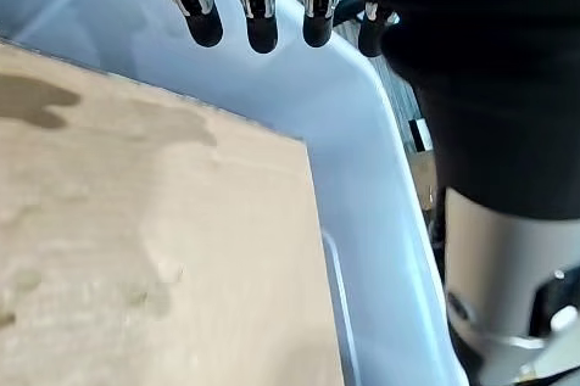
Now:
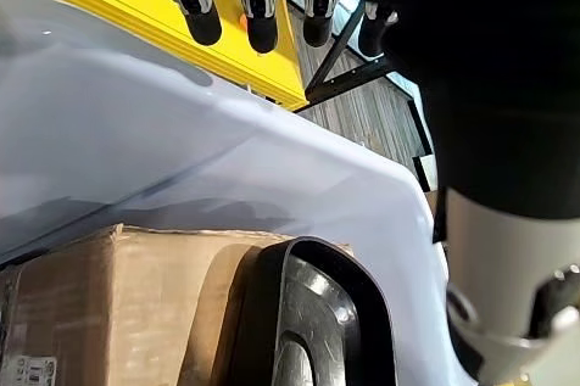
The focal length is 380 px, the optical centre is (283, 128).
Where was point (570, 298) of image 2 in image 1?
on the gripper
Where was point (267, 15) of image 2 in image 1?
on the gripper
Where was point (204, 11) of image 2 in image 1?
on the gripper
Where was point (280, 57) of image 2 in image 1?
out of view
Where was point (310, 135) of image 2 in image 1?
out of view
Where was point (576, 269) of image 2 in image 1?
on the gripper
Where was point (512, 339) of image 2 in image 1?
on the gripper
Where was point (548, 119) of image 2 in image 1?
on the gripper
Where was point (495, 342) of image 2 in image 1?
on the gripper
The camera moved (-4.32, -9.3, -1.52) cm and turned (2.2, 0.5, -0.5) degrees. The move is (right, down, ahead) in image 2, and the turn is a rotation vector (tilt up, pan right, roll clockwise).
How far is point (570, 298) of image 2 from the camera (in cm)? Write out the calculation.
In image 1: it moves with the camera, so can't triangulate
Depth by eye ≈ 6.5 cm
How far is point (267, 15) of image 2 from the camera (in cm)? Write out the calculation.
In image 1: it moves with the camera, so can't triangulate
Depth by eye ≈ 16.4 cm
